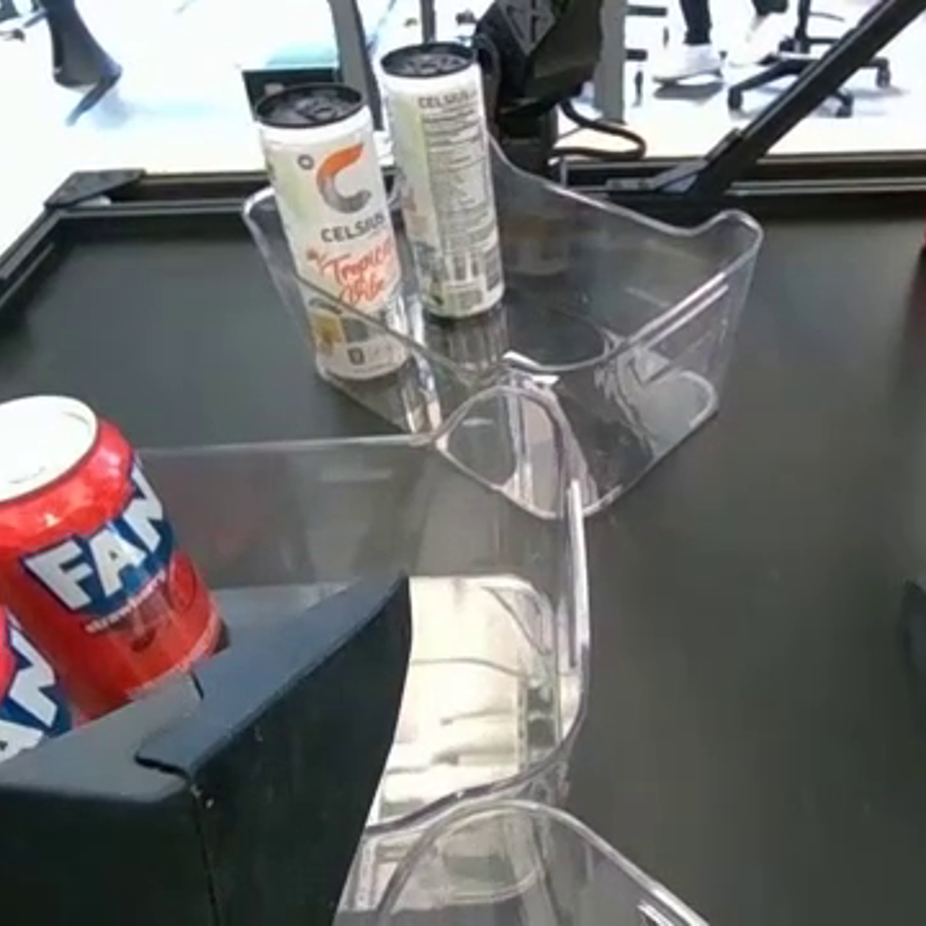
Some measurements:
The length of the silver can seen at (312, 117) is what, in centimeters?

16.0 centimeters.

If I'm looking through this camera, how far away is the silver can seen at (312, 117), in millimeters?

413 millimeters.

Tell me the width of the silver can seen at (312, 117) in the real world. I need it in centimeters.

5.4 centimeters.

